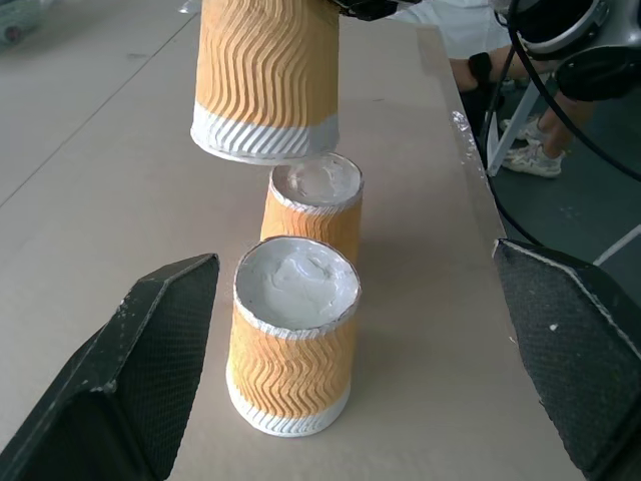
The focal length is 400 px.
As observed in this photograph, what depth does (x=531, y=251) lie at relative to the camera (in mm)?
79

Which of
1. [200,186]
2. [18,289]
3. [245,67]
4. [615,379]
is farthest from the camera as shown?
[200,186]

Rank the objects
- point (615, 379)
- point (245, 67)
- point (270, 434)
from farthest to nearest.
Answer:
point (270, 434), point (245, 67), point (615, 379)

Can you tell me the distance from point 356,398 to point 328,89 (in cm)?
15.3

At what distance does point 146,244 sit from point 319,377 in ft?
0.555

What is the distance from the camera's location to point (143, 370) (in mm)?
62

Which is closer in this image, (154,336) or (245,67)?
(154,336)

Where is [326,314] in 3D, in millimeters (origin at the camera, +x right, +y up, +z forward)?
(2, -29, 157)

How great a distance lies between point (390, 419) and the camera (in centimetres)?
19.7

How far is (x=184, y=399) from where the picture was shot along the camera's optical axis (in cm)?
7.7

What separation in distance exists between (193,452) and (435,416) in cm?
12.0

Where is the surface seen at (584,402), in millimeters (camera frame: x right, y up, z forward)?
(45, -28, 67)

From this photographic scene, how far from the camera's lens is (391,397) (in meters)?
0.204

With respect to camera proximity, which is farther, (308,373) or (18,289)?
(18,289)

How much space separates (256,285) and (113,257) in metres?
0.153

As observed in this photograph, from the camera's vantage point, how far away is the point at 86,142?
1.168ft

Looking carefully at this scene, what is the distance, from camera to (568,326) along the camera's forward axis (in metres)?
0.068

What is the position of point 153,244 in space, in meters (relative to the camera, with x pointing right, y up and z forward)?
(-0.117, -0.001, 0.274)

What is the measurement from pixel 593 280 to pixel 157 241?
10.46 inches

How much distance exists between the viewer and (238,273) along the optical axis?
16.2cm

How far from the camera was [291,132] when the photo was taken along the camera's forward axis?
17.2 centimetres

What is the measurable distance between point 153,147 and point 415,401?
1.009 feet
